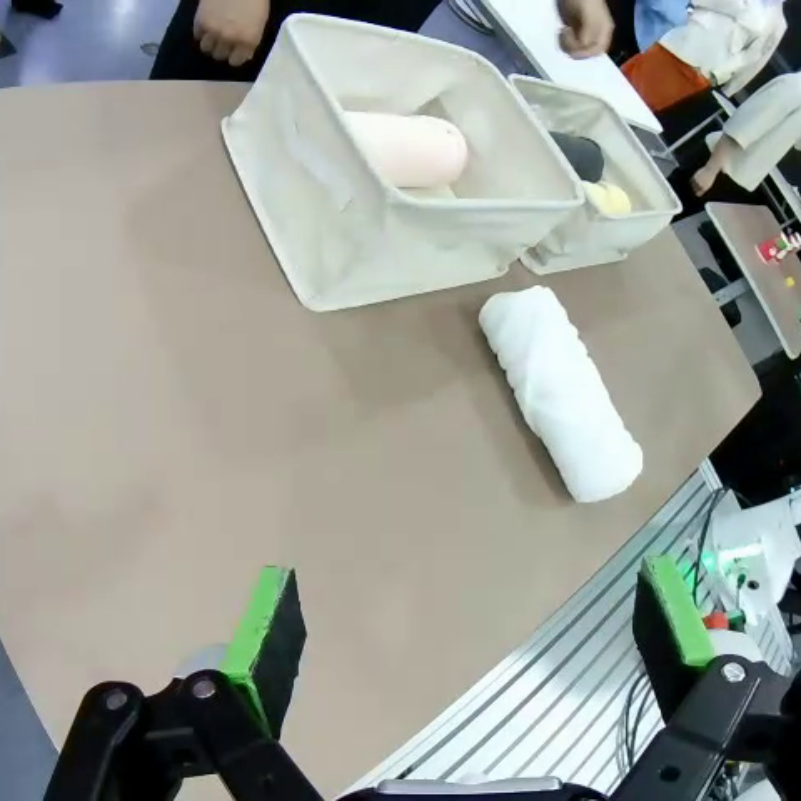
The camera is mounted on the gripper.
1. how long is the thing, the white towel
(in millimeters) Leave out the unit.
208
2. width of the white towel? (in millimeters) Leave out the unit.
81
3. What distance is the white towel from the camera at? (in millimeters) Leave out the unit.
540
